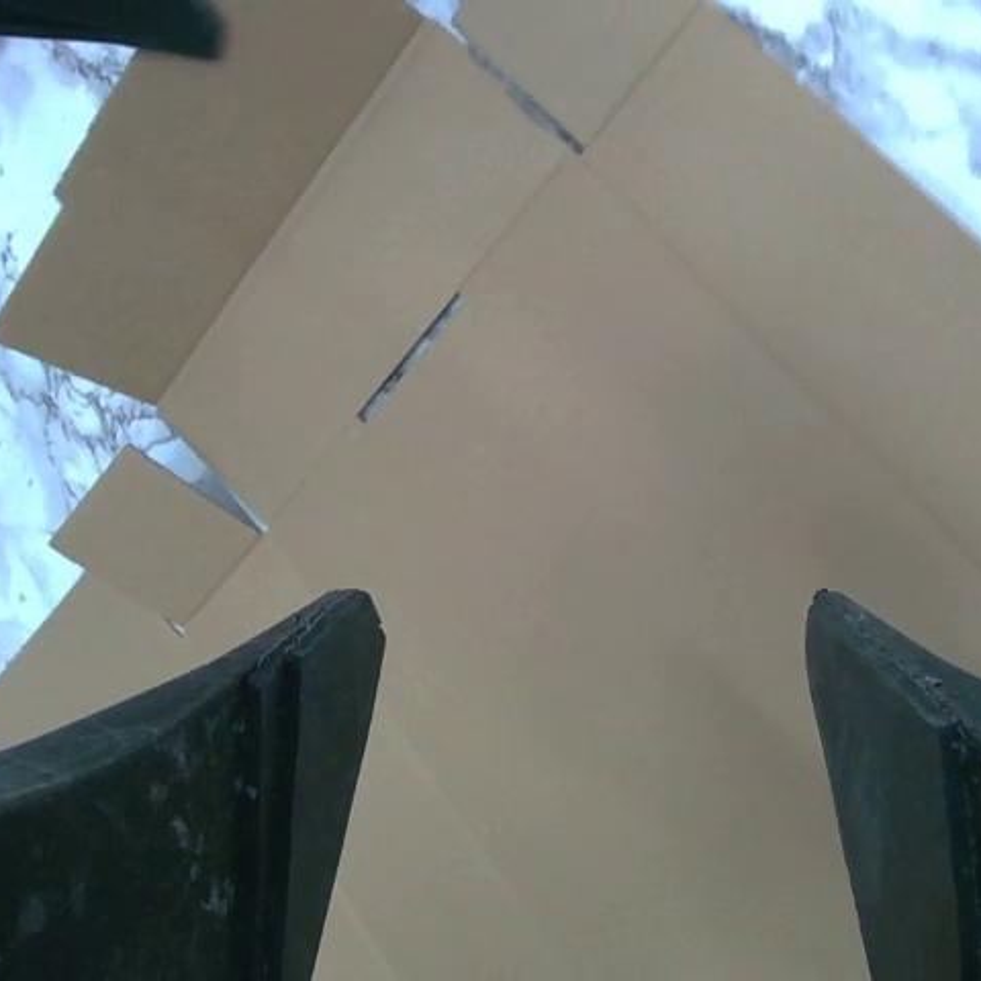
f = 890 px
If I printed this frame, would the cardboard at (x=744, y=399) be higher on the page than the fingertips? yes
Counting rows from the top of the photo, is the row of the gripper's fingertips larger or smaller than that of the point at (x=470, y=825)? smaller
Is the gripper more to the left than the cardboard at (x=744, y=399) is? yes
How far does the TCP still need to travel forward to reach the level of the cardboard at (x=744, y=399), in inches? ~4.5 inches
